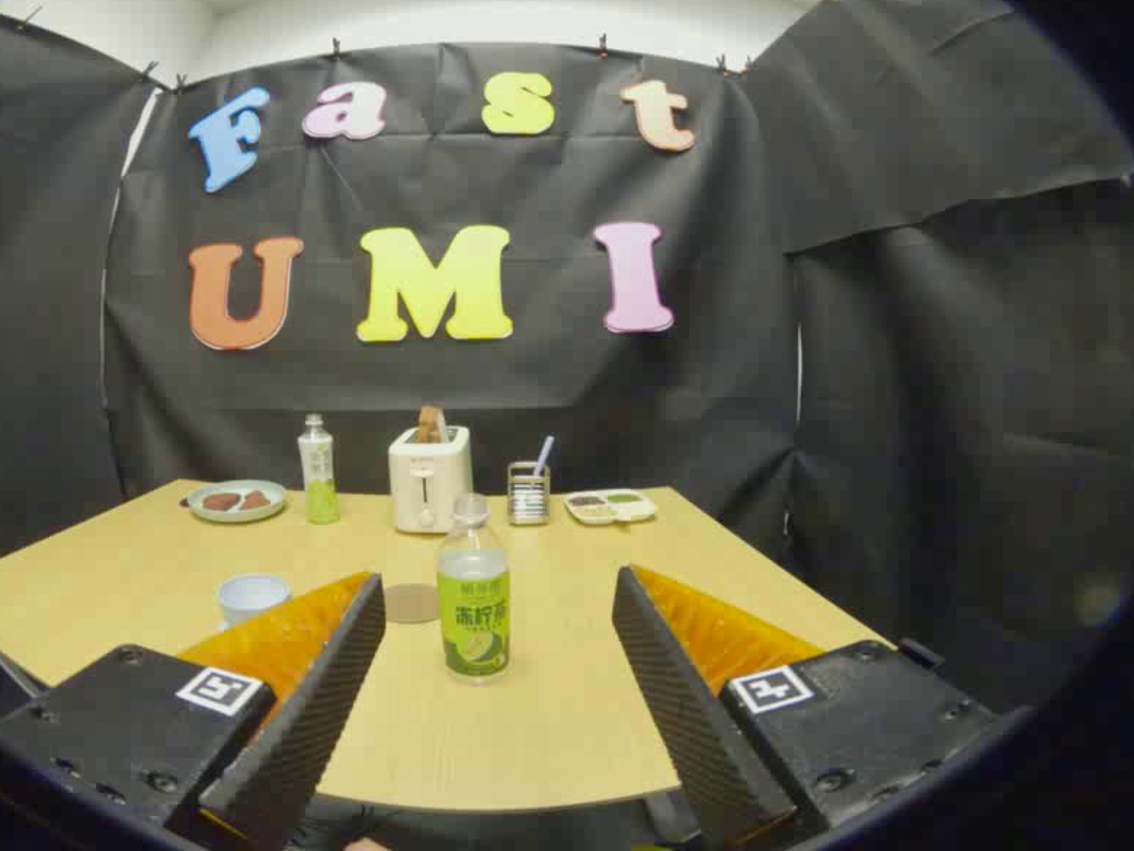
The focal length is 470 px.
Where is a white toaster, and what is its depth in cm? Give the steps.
Pixel: (431, 477)
Opposite edges: (391, 482), (472, 477)
Size in the image = √((472 − 391)² + (482 − 477)²) = 81 px
Actual size ≈ 12.8 cm
Depth = focal length × actual size / size in the image = 470 × 12.8 / 81 = 74.3 cm
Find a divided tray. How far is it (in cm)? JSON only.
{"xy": [611, 506], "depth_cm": 77.8}
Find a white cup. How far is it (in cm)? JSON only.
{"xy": [250, 600], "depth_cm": 34.2}
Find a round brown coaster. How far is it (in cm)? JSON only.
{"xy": [412, 602], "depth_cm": 48.7}
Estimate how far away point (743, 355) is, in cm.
101.4
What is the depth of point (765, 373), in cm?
100.7
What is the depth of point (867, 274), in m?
0.749
